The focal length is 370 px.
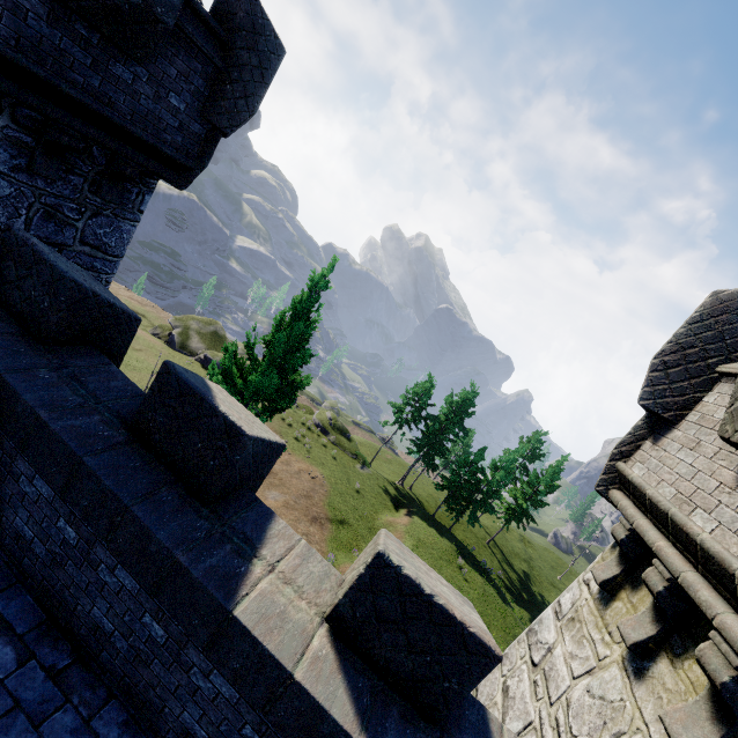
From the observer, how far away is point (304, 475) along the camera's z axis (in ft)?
103

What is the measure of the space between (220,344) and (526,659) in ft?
164

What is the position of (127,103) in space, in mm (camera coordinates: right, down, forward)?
(-3680, -4044, 5646)

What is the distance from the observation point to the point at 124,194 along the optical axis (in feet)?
22.7

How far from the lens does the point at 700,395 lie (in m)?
4.66

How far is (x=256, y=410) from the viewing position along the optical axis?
1080 cm

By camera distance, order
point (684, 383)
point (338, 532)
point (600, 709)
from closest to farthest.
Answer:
point (600, 709) < point (684, 383) < point (338, 532)

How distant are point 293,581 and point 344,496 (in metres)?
29.5

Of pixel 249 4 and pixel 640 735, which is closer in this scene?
pixel 640 735

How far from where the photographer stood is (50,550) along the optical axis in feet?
12.5

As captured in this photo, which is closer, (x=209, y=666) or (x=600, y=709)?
(x=209, y=666)

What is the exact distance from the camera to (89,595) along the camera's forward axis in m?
3.68

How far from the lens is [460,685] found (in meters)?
3.25

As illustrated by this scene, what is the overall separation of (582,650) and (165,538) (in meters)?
4.79

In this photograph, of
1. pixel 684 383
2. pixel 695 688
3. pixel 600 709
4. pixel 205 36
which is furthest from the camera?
pixel 205 36

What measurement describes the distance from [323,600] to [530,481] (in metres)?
40.4

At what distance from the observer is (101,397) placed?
175 inches

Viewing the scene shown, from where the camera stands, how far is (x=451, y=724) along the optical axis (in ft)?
11.4

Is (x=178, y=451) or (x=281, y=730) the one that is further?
(x=178, y=451)

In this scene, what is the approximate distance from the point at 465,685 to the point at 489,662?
330mm

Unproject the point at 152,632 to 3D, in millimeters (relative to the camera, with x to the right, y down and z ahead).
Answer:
(-2027, 2461, 3454)

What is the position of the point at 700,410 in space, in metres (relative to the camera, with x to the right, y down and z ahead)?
(4.05, 0.51, 4.52)

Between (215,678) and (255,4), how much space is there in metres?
9.34
